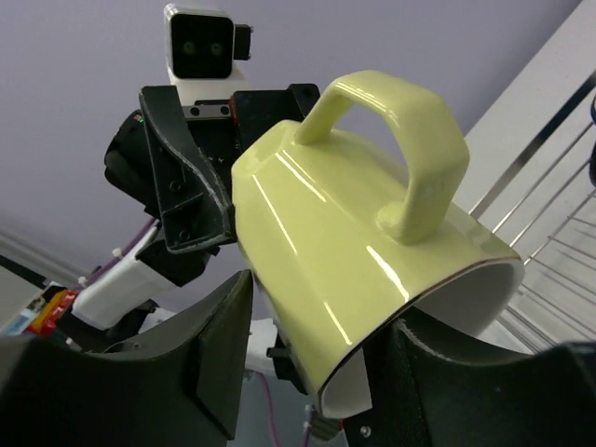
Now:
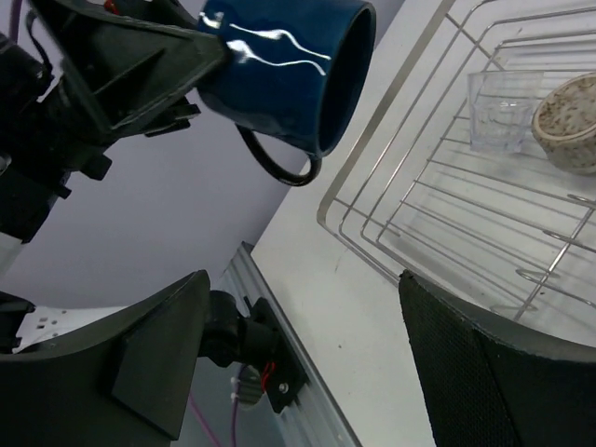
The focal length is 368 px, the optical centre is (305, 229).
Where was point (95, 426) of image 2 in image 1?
on the gripper
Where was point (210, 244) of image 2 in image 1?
hidden
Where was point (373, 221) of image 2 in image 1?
hidden
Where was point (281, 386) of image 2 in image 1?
[363, 429]
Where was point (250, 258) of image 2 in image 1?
hidden
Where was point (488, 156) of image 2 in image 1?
out of view
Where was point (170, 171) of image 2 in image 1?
hidden
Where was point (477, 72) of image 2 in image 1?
out of view
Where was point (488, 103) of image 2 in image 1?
out of view
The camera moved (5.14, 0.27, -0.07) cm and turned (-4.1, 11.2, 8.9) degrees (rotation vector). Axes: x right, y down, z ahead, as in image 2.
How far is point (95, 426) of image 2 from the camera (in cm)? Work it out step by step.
Same point in image 1: it moves with the camera, so can't triangulate
Estimated depth ≈ 7.2 cm
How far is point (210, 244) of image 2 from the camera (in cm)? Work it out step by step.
Same point in image 1: hidden, so can't triangulate
Estimated depth ≈ 77.3 cm
